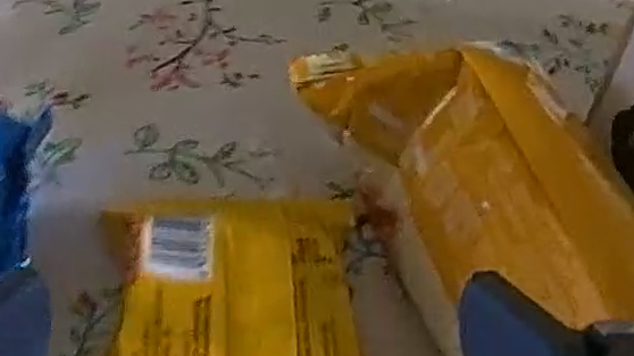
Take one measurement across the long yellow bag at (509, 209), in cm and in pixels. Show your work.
Real span ≈ 5.7 cm
Endpoints: (405, 284), (595, 148)
Span in the image = sqrt((595 - 405)^2 + (284 - 148)^2) = 234 px
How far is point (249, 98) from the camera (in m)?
0.268
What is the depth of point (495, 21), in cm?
31.0
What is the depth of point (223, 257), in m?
0.195
